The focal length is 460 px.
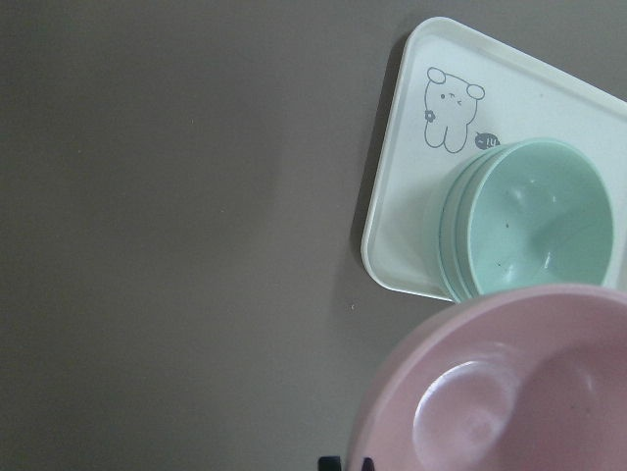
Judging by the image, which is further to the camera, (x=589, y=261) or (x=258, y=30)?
(x=589, y=261)

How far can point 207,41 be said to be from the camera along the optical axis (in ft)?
1.021

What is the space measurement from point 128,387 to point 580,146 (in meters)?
0.445

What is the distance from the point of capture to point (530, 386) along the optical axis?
21.5 cm

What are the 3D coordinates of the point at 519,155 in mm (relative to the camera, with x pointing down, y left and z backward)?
(-59, -146, -324)

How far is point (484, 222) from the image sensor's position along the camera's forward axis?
1.198ft

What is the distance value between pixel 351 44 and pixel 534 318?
0.815ft

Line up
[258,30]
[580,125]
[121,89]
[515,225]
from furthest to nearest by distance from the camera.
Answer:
[580,125]
[515,225]
[258,30]
[121,89]

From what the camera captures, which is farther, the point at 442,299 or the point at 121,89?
the point at 442,299

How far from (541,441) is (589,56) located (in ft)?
1.253

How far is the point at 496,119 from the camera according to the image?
15.76 inches

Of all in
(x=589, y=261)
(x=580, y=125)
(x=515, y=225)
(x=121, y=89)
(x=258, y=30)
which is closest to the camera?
(x=121, y=89)

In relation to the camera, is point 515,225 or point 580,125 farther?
point 580,125

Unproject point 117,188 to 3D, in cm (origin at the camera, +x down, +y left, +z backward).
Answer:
(-3.2, 12.9, -29.8)

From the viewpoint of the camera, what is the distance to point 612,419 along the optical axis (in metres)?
0.205

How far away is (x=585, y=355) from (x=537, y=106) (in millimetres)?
285

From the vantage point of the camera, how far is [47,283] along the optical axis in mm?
288

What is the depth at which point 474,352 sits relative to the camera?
205 mm

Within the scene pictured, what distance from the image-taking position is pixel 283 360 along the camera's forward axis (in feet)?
1.141

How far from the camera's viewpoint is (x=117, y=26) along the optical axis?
291 mm

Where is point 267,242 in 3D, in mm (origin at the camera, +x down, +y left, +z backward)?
(3, 34, -337)

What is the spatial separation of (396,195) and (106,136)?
217 millimetres

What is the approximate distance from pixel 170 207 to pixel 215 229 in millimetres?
33
